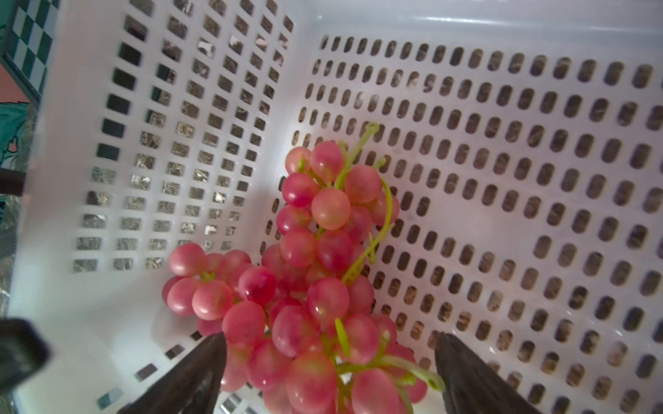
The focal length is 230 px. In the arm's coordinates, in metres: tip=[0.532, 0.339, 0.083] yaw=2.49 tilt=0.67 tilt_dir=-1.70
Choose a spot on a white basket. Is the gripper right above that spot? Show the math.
White basket: pixel (514, 242)
Where the gripper would land: (361, 308)
Gap right in the image ≈ 0.079 m
Gap up in the image ≈ 0.039 m
Image right, in the arm's axes = (cos(yaw), sin(yaw)) = (cos(2.49), sin(2.49)) = (-0.795, 0.606)
Image up, in the arm's axes = (-sin(yaw), cos(yaw)) = (-0.606, -0.795)
Move = gap right × image right + gap up × image up = 0.079 × (-0.795, 0.606) + 0.039 × (-0.606, -0.795) = (-0.086, 0.017) m
New position = tip + move = (0.532, 0.339) + (-0.086, 0.017) = (0.446, 0.356) m
Distance to move = √((-0.086)² + 0.017²) = 0.088 m
Lined up (within 0.02 m)? 0.088 ≥ 0.02, so no
